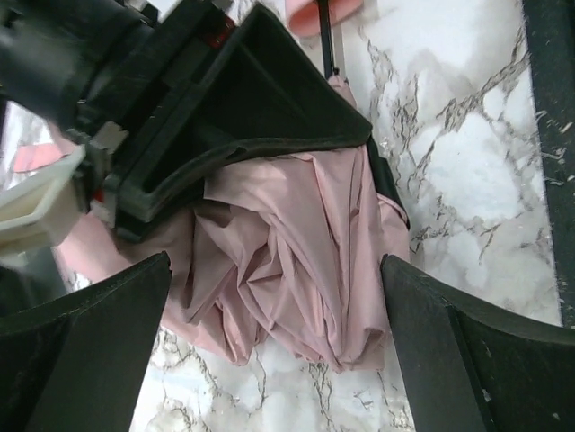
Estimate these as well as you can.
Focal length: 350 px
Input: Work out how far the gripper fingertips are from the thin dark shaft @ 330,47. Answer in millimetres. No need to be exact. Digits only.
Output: 157
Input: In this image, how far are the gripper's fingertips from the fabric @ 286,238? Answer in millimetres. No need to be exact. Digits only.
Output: 14
